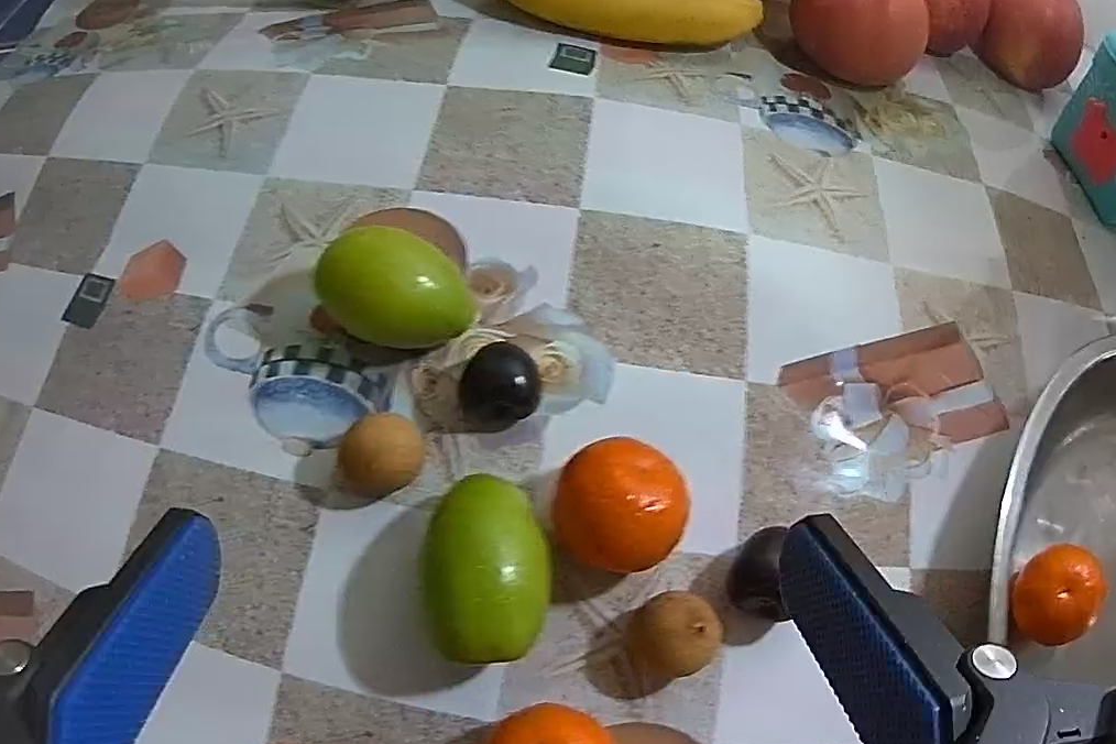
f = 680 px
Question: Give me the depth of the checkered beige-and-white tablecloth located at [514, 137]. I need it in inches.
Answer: 10.9

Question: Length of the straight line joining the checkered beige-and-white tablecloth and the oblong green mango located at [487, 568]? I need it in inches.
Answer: 7.0

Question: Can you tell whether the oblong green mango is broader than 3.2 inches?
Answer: no

